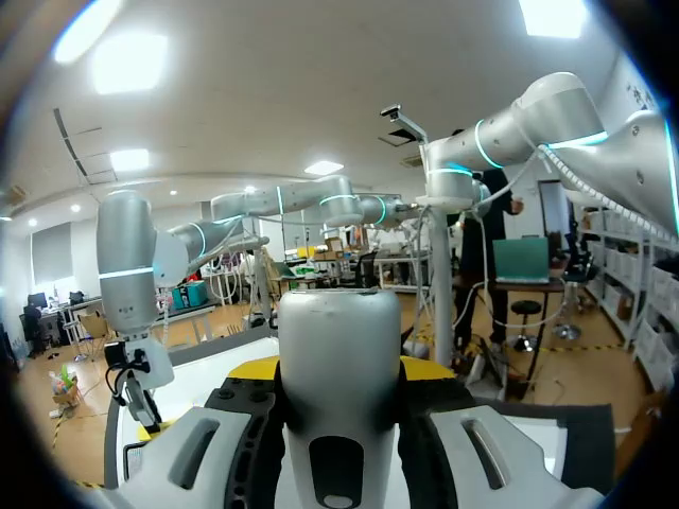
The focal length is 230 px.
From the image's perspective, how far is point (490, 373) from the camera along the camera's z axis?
0.876 m

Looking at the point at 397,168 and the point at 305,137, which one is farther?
the point at 397,168

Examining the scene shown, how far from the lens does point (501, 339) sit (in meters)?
1.537

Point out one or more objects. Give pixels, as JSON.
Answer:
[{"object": "inspection probe", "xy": [337, 362]}]

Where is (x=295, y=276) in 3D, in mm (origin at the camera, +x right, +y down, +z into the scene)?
(-572, 152, 2552)

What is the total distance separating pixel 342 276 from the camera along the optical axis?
4.935m

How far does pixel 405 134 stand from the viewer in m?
2.969

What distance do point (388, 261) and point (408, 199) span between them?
2.347 m

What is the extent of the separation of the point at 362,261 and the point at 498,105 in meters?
2.718

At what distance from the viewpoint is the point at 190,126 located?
1780 millimetres

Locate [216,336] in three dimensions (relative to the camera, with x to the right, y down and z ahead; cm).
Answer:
(-165.8, 95.4, 246.1)

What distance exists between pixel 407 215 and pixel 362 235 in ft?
16.302

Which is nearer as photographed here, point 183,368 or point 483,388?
point 183,368

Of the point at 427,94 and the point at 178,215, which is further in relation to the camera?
the point at 178,215

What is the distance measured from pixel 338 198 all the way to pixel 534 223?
454.9 centimetres

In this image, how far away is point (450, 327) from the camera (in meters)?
1.012

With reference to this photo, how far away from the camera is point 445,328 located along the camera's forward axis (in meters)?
1.010

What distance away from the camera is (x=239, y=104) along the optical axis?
1722 millimetres
